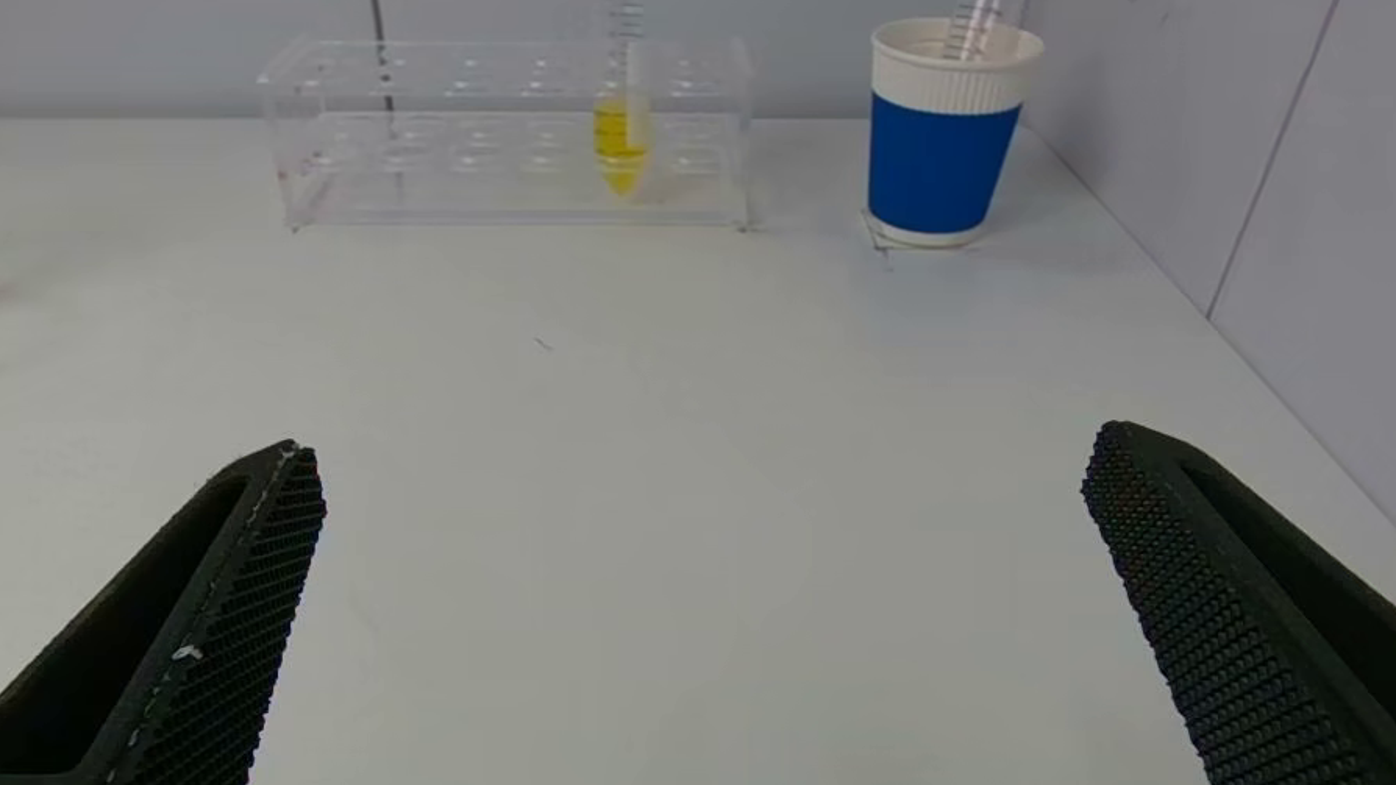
> What's the span of the blue-banded paper cup along its longest direction, in cm?
~8.9 cm
